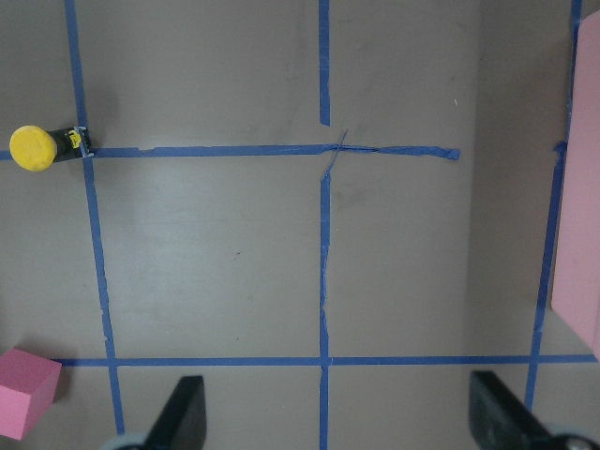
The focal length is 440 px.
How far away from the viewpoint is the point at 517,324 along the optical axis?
0.480 meters

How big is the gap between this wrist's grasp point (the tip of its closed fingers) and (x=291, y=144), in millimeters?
312

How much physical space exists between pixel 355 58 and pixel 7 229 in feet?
1.327

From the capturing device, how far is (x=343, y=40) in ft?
1.358

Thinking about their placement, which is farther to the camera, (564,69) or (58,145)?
(564,69)

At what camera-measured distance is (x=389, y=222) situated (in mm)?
456

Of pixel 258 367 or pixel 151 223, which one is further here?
pixel 258 367

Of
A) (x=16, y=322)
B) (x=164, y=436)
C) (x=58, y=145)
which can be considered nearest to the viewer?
(x=164, y=436)

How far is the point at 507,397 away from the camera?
124mm

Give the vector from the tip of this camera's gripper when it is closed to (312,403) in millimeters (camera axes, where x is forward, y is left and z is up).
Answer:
(347, -1, -149)

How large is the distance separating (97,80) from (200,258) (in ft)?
0.669

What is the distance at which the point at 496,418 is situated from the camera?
125 millimetres

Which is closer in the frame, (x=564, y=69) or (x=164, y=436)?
(x=164, y=436)

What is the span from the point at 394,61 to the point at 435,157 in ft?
0.338

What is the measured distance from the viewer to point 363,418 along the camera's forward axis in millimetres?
510

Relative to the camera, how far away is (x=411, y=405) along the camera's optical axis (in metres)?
0.505

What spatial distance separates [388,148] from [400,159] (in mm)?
17

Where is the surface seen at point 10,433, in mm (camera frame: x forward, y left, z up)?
(452, 304, -217)

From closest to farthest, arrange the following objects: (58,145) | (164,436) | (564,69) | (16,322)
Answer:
(164,436)
(58,145)
(564,69)
(16,322)

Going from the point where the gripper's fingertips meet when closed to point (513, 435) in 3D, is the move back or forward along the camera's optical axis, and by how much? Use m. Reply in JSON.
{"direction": "back", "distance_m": 0.046}

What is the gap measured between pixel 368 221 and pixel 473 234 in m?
0.111

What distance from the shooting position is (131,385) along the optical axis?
1.657 ft

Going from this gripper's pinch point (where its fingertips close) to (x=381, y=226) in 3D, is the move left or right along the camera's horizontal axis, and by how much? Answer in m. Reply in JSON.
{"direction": "right", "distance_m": 0.072}

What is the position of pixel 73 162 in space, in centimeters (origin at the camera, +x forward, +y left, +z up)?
(44.6, 23.4, 6.6)

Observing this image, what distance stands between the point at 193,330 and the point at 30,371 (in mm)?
178

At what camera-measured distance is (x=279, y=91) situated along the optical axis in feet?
1.397

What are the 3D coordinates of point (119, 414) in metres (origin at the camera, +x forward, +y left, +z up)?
(0.515, 0.215, -0.223)
